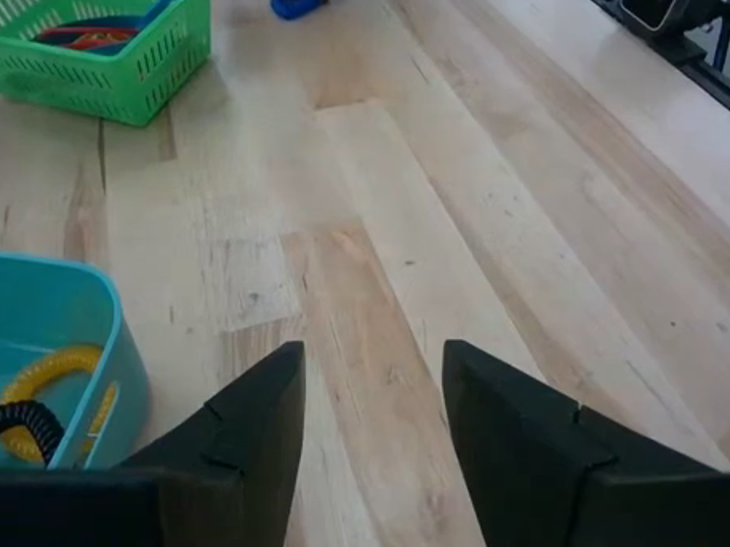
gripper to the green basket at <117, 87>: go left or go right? left
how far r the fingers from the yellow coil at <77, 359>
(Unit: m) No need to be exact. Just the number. 0.16
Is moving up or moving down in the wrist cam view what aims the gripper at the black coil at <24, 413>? down
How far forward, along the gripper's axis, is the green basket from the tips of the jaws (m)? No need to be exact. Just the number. 0.22
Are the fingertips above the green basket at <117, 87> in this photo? no
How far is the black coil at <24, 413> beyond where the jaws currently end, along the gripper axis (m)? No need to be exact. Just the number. 0.06
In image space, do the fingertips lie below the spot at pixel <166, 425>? no
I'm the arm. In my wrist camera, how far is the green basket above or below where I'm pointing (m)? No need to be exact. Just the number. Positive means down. -0.05
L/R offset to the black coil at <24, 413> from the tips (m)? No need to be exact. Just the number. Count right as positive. -0.12
